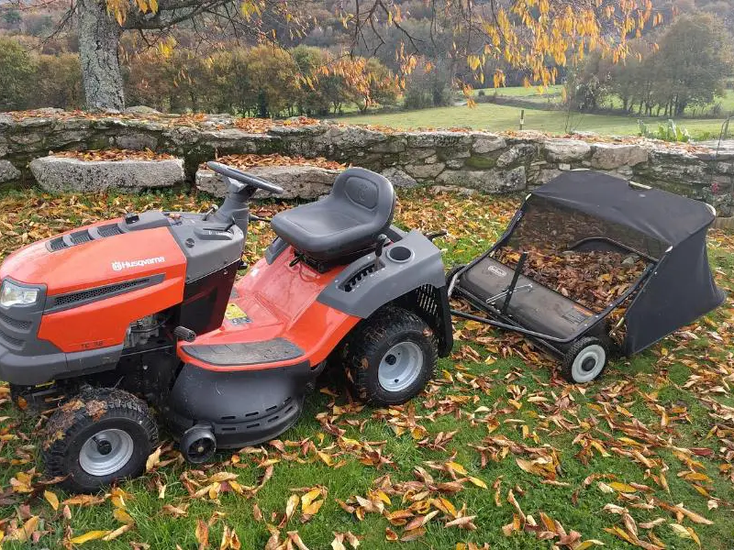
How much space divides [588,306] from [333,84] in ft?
27.7

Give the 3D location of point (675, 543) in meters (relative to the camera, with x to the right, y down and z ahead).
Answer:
(1.41, 1.22, 2.61)

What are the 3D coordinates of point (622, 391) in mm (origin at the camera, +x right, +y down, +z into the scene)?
(1679, 770, 3759)

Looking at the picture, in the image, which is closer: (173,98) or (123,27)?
(123,27)

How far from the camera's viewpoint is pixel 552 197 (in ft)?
14.5

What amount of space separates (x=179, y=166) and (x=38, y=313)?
4140 mm

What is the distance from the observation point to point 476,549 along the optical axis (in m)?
2.46

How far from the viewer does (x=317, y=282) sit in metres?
3.20

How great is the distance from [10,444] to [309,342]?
1579 mm

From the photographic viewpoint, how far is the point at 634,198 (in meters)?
4.10

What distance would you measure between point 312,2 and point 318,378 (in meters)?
7.68

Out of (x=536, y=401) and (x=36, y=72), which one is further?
(x=36, y=72)

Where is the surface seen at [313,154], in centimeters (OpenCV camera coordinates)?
(-65, -147, 684)

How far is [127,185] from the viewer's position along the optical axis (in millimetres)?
5881

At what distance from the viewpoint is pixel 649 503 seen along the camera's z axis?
280cm

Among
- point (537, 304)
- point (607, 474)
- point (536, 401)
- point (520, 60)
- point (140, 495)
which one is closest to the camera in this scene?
point (140, 495)

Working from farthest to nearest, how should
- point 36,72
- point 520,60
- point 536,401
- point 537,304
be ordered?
1. point 36,72
2. point 520,60
3. point 537,304
4. point 536,401

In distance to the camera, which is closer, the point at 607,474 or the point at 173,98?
the point at 607,474

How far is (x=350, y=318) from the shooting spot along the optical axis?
297 cm

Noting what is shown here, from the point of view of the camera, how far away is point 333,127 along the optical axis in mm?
6905

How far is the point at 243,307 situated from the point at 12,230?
3323 millimetres

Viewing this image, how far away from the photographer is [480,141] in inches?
288

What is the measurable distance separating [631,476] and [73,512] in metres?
2.71
